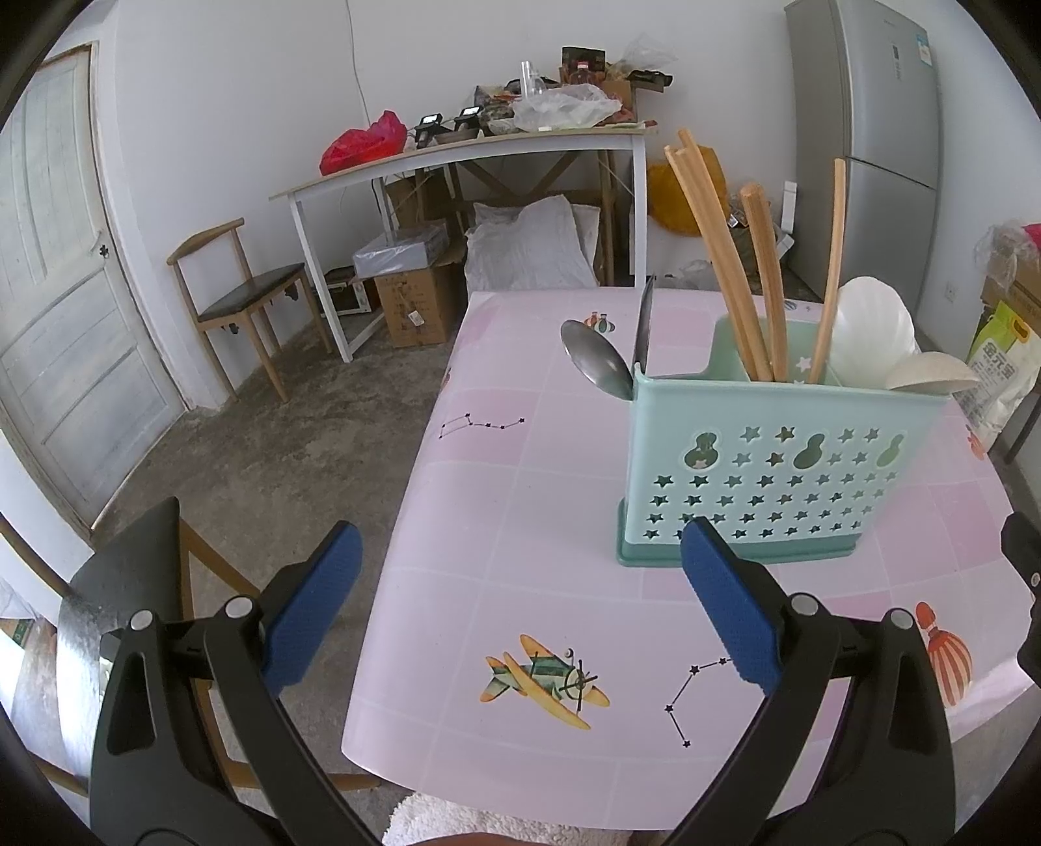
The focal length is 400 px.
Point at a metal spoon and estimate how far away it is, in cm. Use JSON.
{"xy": [591, 351], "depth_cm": 16.9}
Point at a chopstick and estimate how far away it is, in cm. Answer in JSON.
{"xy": [822, 347], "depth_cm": 18.0}
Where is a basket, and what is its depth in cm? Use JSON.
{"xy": [789, 468], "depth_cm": 15.9}
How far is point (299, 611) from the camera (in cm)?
6.6
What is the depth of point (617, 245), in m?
1.746
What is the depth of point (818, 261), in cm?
148.8
